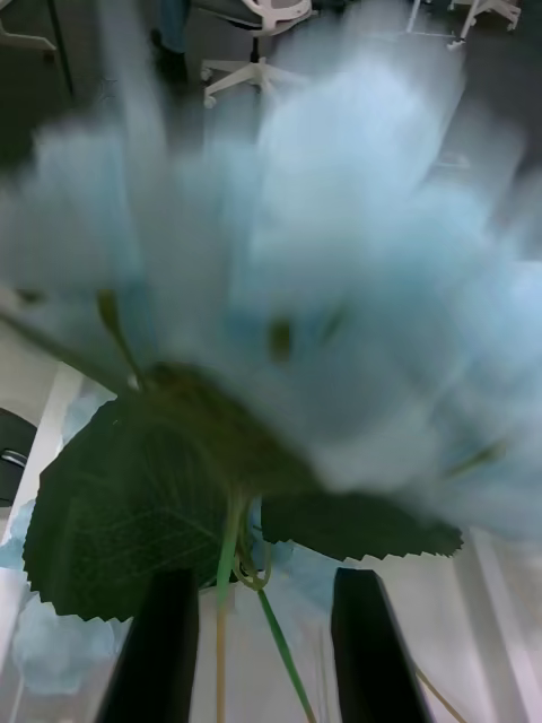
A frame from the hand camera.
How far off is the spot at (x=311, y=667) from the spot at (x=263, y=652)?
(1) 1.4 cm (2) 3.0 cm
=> (2) 3.0 cm
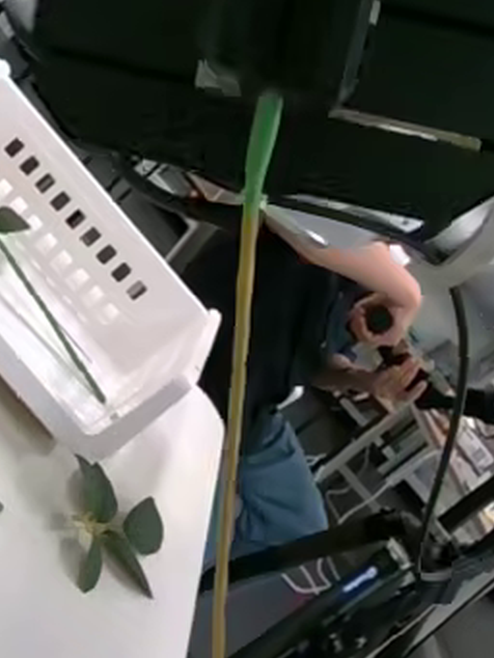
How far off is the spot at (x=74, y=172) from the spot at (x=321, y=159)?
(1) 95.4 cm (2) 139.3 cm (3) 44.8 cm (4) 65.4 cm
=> (4) 65.4 cm
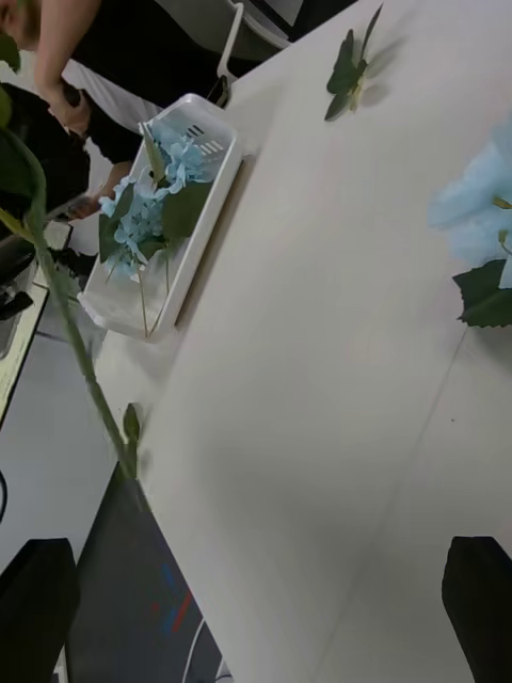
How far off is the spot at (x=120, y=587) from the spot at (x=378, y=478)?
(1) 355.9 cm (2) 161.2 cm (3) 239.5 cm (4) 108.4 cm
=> (3) 239.5 cm
